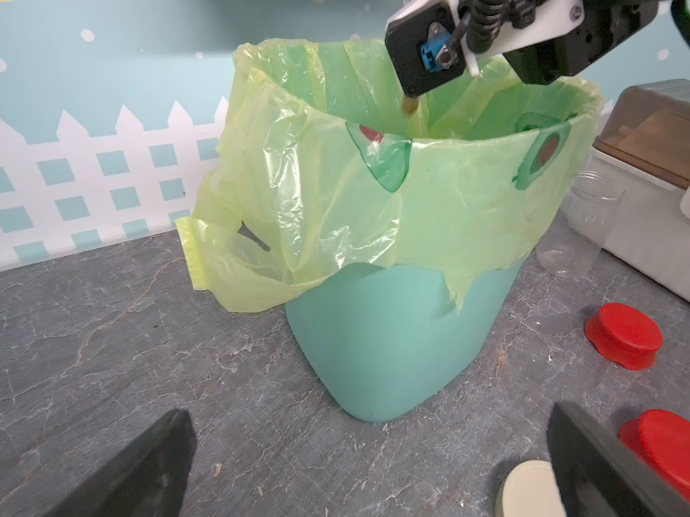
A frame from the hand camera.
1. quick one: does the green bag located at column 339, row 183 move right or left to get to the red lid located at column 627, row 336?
right
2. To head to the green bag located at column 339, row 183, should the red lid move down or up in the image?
up
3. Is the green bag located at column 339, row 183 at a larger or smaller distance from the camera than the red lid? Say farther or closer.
closer
